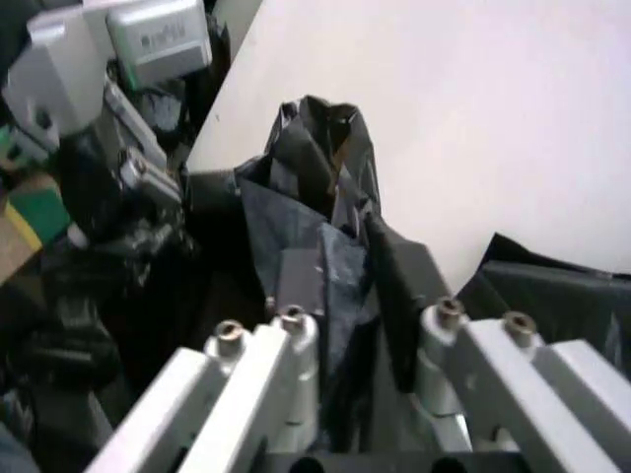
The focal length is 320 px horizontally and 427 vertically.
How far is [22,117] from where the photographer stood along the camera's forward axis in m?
0.12

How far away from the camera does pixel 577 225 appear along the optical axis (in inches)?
14.20

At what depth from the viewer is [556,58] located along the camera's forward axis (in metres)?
0.38

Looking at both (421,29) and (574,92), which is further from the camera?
(421,29)

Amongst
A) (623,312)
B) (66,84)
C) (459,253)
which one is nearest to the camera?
(66,84)

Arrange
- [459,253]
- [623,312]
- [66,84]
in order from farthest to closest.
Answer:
[459,253] → [623,312] → [66,84]

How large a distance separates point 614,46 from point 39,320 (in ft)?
1.76

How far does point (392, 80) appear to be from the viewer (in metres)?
0.50

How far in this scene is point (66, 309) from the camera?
153mm

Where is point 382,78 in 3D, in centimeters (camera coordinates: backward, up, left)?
(-51.3, 19.4, -11.4)

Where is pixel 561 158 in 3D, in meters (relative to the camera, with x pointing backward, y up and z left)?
(-0.372, 0.071, -0.296)

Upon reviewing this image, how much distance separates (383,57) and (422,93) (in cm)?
8.6

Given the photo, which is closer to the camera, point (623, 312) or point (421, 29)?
point (623, 312)

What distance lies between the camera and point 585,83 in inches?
14.28

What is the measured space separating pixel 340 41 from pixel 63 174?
51.1cm

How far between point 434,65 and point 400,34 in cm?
7.2

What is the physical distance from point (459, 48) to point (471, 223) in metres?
0.18

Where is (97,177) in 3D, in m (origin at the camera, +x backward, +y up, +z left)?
(-0.142, 0.020, 0.096)

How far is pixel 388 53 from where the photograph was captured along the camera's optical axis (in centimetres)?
50.7

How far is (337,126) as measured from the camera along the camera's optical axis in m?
0.16

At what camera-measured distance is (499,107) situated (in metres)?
0.41

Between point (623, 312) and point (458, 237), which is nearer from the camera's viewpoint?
point (623, 312)

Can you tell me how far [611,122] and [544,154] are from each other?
0.206ft
